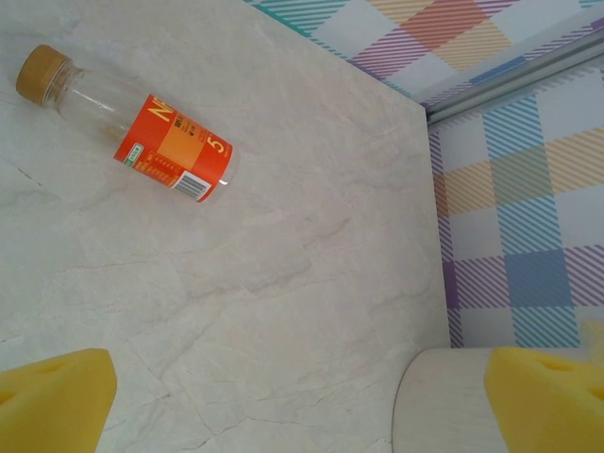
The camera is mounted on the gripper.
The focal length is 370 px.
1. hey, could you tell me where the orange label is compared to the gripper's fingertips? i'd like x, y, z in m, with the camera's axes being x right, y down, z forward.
(-0.098, -0.096, 0.184)
